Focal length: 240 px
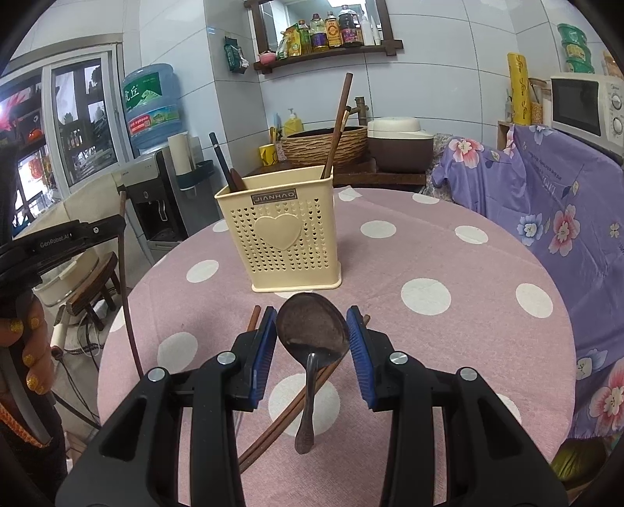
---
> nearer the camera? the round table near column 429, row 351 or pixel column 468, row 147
The round table near column 429, row 351
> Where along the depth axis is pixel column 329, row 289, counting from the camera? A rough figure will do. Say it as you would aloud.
Thirteen inches
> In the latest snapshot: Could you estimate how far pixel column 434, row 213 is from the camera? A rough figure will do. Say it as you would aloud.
Nineteen inches
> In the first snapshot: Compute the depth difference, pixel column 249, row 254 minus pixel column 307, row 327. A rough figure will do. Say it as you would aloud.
Eight inches
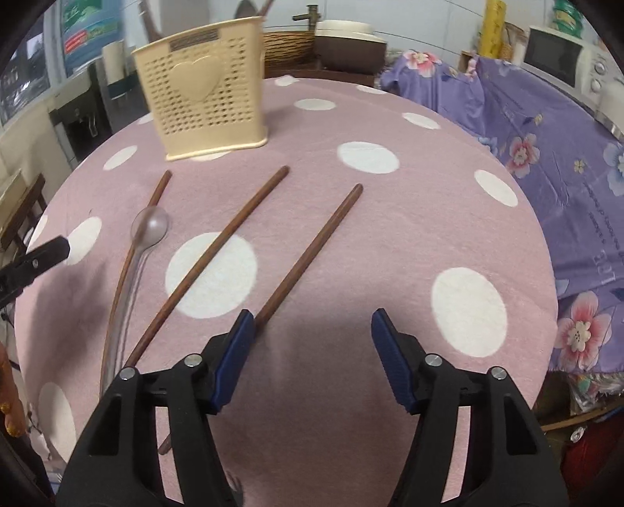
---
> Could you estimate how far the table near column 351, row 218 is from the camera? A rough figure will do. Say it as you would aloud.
Seven inches
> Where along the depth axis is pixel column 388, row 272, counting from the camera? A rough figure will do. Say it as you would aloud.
Six inches
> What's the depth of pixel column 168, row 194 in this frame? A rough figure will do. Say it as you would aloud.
Eight inches
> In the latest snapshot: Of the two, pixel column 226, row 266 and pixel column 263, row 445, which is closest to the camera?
Pixel column 263, row 445
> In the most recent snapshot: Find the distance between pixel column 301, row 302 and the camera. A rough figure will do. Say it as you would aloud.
Six inches
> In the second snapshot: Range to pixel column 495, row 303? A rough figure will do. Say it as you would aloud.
Five inches
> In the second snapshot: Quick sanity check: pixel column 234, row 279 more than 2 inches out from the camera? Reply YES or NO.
YES
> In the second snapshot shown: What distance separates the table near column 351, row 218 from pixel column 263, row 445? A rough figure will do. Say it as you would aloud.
Seven inches
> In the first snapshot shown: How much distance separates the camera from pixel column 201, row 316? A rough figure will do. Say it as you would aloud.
Thirteen inches
